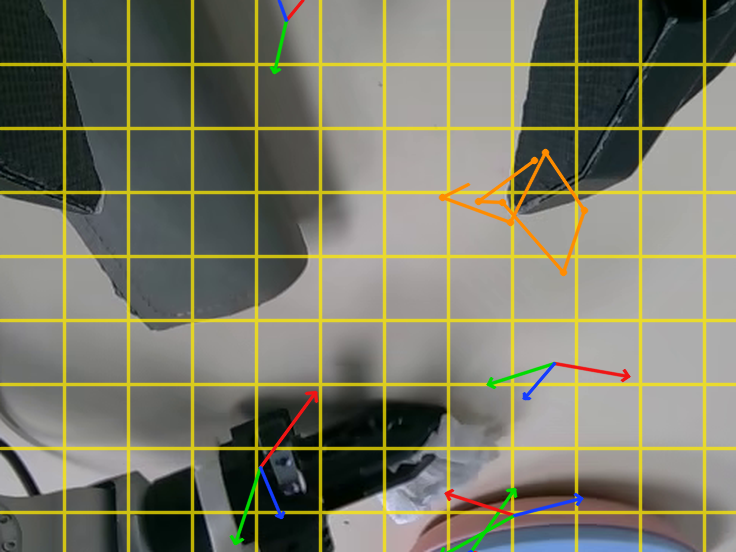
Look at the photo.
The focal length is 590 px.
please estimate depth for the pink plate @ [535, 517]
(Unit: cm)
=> 32.8
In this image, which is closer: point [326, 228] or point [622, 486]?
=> point [326, 228]
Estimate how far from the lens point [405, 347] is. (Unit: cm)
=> 26.0
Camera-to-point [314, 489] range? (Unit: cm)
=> 26.1
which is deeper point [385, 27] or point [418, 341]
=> point [418, 341]
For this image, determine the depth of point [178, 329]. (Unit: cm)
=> 24.9
